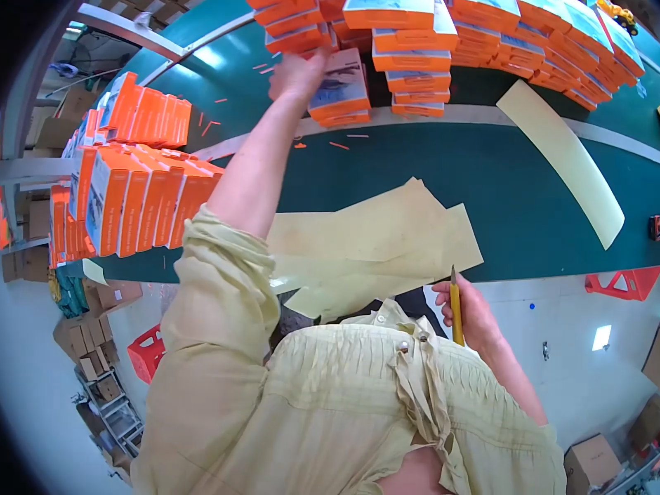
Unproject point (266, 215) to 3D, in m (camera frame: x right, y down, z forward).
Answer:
(-0.067, -0.033, 0.258)

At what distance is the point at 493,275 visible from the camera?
1.293ft

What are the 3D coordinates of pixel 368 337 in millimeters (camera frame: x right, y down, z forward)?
(35, 84, 225)

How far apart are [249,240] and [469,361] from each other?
23.9cm

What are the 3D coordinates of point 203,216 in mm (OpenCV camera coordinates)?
(-119, -30, 216)

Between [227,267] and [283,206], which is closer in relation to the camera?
[227,267]

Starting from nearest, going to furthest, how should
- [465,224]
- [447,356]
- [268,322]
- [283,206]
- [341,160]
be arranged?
[447,356] → [268,322] → [465,224] → [341,160] → [283,206]

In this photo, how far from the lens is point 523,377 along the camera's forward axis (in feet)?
0.813

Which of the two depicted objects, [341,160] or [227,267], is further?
[341,160]

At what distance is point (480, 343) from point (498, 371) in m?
0.054

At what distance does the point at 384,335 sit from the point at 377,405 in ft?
0.247

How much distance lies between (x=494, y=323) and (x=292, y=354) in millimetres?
277

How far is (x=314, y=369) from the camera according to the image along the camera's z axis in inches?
7.90

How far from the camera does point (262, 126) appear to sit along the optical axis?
0.250m

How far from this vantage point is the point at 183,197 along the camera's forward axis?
0.343 m

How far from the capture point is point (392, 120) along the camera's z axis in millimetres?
410

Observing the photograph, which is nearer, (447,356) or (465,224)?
(447,356)

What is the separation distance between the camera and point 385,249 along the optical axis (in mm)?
442

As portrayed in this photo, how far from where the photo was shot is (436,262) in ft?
1.383

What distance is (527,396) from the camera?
231 mm

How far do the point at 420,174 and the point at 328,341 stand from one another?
1.083 ft

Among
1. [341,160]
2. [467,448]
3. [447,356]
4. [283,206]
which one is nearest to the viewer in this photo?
[467,448]

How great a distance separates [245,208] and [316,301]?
1.091ft
